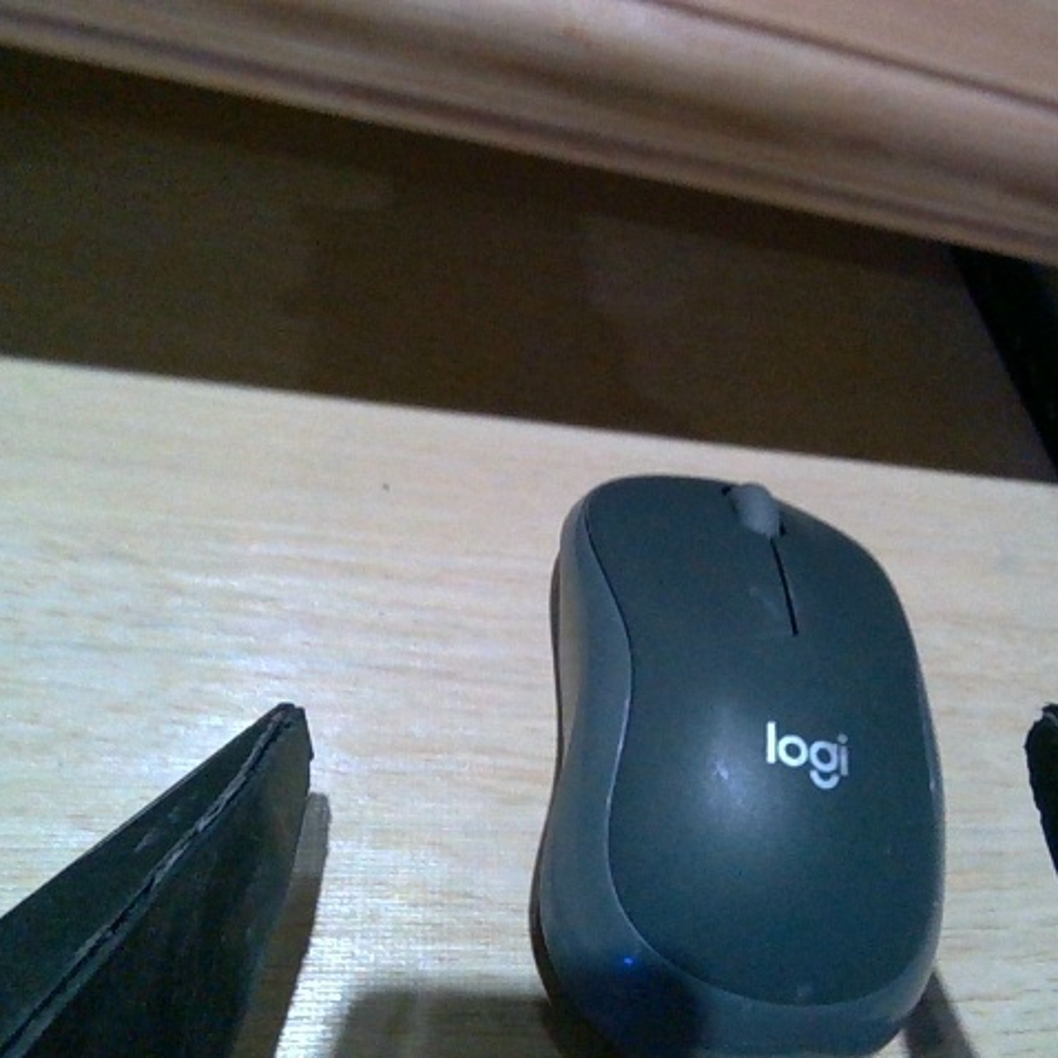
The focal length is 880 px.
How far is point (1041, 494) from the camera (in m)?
0.21
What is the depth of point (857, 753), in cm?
11.6
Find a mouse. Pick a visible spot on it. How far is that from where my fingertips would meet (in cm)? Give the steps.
Where the fingertips would meet: at (658, 739), depth ≈ 10.0 cm
Mouse: at (744, 775), depth ≈ 11.0 cm
Ahead = object depth − fingertip depth = 11.0 − 10.0 = 1.0 cm
Right of the fingertips ≈ 1.2 cm
Down from the fingertips ≈ 0.7 cm
Straight-line distance = √(ahead² + right² + down²) = √(1.0² + 1.2² + 0.7²) = 1.7 cm
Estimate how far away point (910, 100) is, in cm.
13.7
